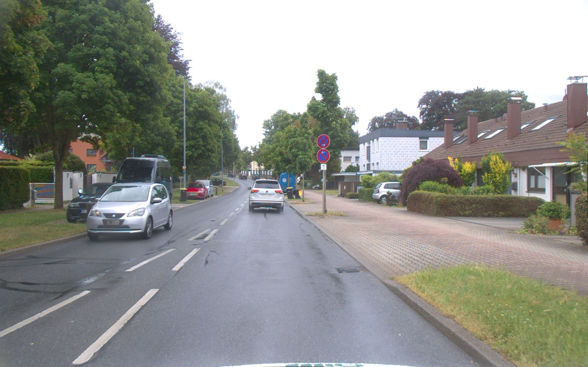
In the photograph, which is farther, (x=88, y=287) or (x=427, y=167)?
(x=427, y=167)

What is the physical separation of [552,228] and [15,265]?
45.9ft

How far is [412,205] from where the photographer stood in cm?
2510

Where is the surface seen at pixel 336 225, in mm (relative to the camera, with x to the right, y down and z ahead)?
(1269, 1451, 16761)

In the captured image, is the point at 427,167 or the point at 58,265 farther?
the point at 427,167

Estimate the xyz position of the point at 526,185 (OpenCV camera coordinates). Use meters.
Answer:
(11.69, 0.22, 25.43)

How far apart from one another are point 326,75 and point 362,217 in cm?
724

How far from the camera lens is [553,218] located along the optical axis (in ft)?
47.8

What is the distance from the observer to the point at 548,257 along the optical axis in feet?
29.7

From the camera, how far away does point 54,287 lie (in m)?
7.40

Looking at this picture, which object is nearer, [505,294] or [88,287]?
[505,294]

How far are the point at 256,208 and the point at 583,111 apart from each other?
17.0m

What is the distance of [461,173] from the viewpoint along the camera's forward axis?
3013cm

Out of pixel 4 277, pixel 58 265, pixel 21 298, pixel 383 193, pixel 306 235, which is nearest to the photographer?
pixel 21 298

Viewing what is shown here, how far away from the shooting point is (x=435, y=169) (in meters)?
29.5

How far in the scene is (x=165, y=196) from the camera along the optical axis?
14.7 meters

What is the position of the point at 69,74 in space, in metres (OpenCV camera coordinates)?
(-9.05, -4.01, 19.56)

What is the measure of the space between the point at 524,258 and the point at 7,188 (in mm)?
24958

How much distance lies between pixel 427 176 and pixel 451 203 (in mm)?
8152

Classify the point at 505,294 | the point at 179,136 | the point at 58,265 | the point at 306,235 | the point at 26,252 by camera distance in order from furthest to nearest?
the point at 179,136
the point at 306,235
the point at 26,252
the point at 58,265
the point at 505,294

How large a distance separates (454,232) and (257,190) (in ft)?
41.3

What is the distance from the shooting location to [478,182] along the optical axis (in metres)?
31.2

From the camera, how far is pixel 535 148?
24139mm
